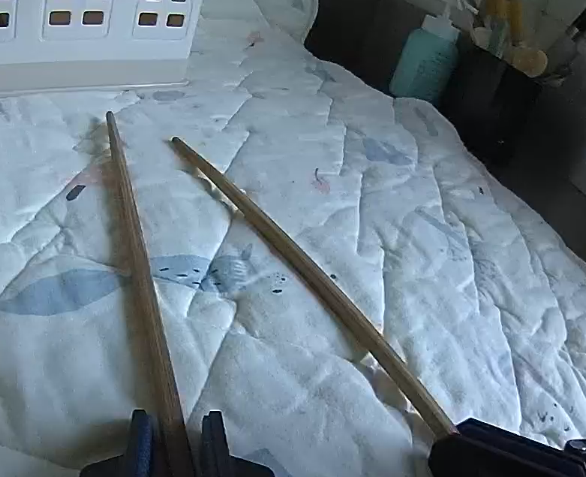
How far into the scene is point column 381, row 238, counting from the camera? In mm, please.
Answer:
Roughly 239 mm from the viewpoint.
Quick check: how far is point column 440, row 39 from point column 1, row 23? In mm, please.
Answer:
Straight line: 473 mm.
What's the z-distance of point column 270, row 147 from the camera? In mm, please.
Answer:
About 282 mm from the camera.
